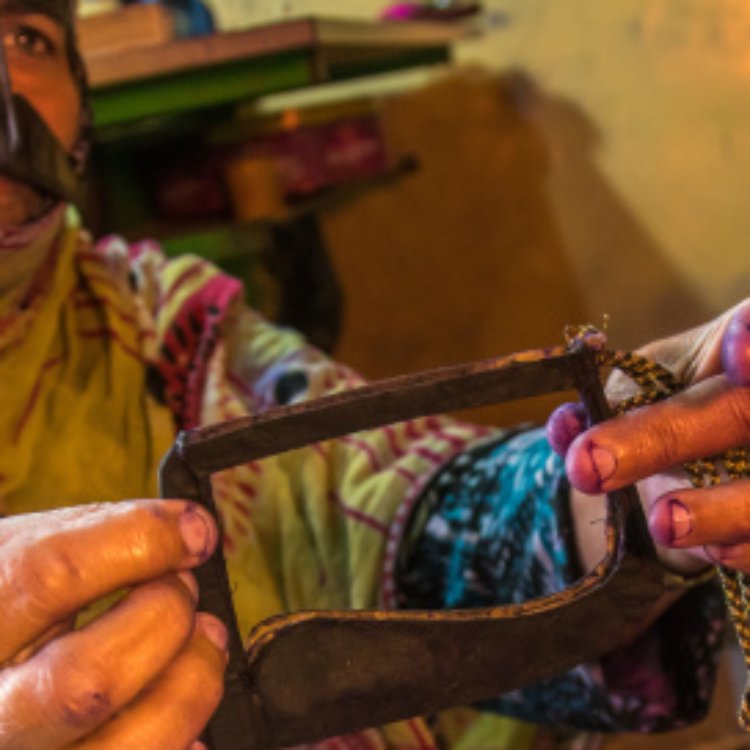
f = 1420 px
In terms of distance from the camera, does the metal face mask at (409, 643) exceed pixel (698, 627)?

No

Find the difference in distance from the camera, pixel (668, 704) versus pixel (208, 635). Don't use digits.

Seven inches

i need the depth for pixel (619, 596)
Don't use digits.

Twenty-one inches

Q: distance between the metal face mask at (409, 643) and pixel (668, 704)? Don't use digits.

Nine inches

